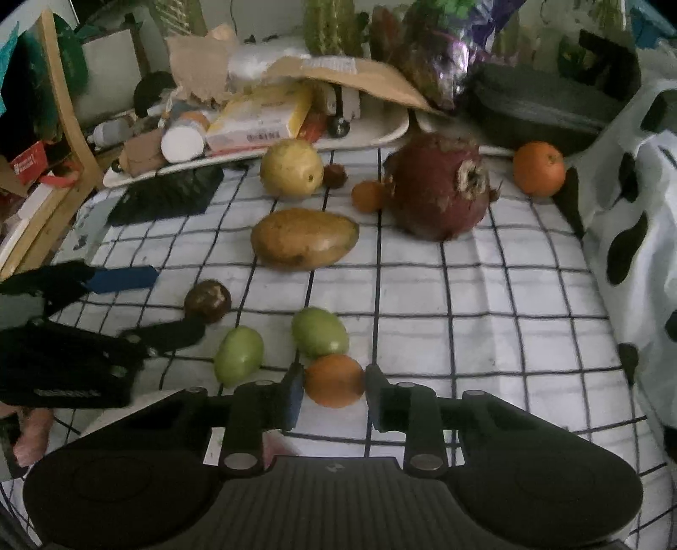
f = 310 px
For my depth test, please say which of the surface at (413, 114) and the surface at (363, 406) is the farther object.
a. the surface at (363, 406)
b. the surface at (413, 114)
b
What's the depth to the surface at (167, 176)?
a. 3.7 inches
b. 12.3 inches
c. 6.8 inches
d. 2.1 inches
b
What distance is the surface at (221, 362) from the camera at?
a. 1.8 inches
b. 0.9 inches
c. 3.4 inches
d. 6.6 inches
d
How far into the scene is the surface at (150, 151), counting from the camera?
a. 5.6 inches
b. 12.0 inches
c. 2.6 inches
b
delta depth the surface at (308, 282) vs the surface at (329, 400)?
a. 3.2 inches
b. 1.6 inches
c. 6.4 inches
a
